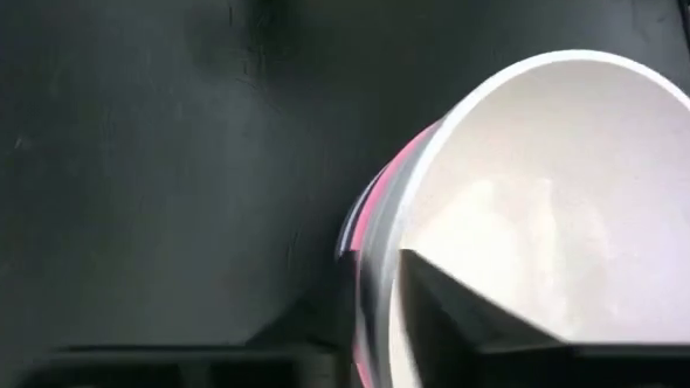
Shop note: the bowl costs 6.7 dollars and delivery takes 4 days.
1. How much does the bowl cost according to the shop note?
The bowl costs 6.7 dollars.
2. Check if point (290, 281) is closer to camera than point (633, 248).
no
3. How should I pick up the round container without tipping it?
Grip it gently by the rim and keep it level as you lift.
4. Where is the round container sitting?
It is on a dark, flat surface.
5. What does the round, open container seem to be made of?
Smooth plastic or ceramic
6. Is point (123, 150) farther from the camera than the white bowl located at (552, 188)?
yes
